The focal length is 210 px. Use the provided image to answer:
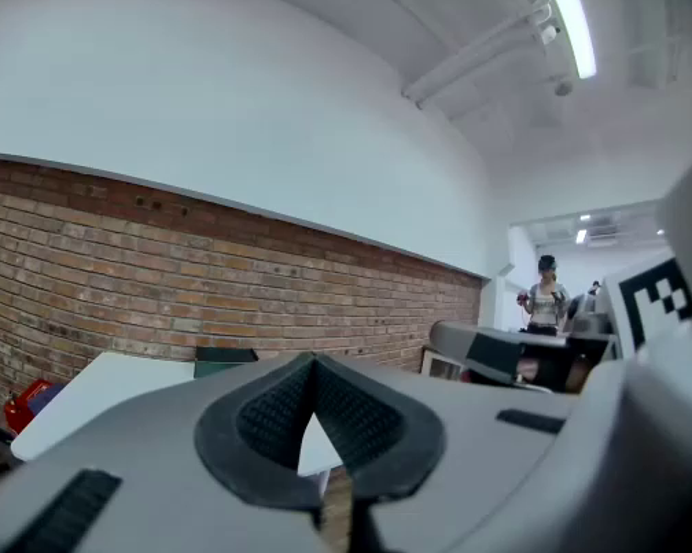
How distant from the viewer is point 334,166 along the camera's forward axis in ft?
3.16

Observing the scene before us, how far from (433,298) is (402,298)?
44.0cm

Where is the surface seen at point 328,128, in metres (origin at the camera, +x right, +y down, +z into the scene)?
(-0.070, -0.790, 0.940)

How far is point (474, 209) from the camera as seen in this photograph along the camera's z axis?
215.6 centimetres

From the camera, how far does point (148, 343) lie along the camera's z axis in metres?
0.60

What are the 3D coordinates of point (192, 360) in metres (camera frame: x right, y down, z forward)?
(-0.627, 0.376, 0.711)

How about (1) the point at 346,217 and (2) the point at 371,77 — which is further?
(2) the point at 371,77

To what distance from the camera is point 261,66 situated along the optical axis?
26.93 inches

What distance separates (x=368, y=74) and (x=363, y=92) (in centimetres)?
27.8

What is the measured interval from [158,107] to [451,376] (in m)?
2.98

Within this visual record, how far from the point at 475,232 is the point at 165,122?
2693mm

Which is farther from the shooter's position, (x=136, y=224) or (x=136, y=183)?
(x=136, y=224)

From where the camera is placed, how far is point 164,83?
429 mm

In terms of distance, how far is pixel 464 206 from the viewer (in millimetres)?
1968

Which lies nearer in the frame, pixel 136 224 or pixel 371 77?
pixel 136 224

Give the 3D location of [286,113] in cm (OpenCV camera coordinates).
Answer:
(-26.6, -78.7, 78.8)

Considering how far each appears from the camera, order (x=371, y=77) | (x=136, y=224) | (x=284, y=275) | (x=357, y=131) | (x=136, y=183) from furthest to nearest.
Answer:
(x=371, y=77) > (x=357, y=131) > (x=284, y=275) > (x=136, y=224) > (x=136, y=183)

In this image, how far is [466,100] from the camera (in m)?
1.73

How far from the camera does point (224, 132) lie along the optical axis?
2.049ft

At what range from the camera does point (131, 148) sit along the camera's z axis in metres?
0.41

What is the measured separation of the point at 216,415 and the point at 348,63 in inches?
72.48

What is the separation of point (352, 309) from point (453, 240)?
1.17m

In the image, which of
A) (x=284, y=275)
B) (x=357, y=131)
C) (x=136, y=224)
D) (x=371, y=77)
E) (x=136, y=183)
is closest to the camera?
(x=136, y=183)
